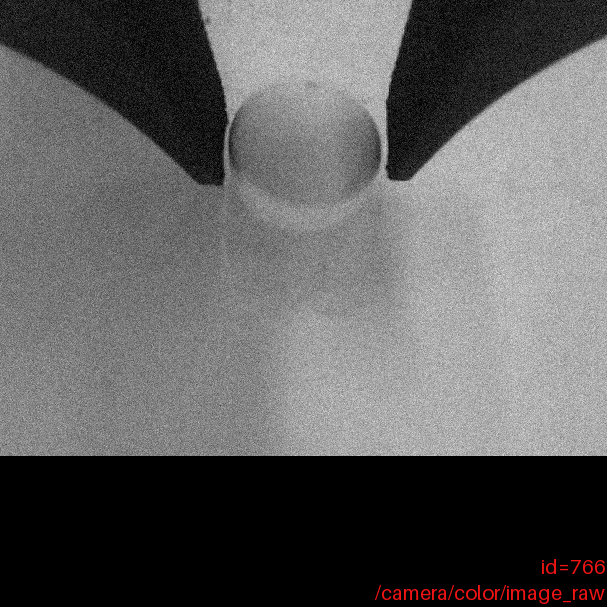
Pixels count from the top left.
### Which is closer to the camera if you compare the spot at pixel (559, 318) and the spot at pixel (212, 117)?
The spot at pixel (212, 117).

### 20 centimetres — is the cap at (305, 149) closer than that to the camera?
Yes.

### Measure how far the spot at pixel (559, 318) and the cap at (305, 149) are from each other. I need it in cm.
9.0 centimetres.

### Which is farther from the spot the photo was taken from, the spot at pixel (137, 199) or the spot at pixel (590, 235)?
The spot at pixel (590, 235).

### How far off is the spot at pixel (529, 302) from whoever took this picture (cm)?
13.7 centimetres.

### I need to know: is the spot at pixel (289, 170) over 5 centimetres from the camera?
Yes.

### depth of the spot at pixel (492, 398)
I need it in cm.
12.8 centimetres.

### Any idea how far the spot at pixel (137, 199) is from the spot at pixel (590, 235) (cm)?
13.5 centimetres.

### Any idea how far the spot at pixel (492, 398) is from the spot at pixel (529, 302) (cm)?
3.0 centimetres.

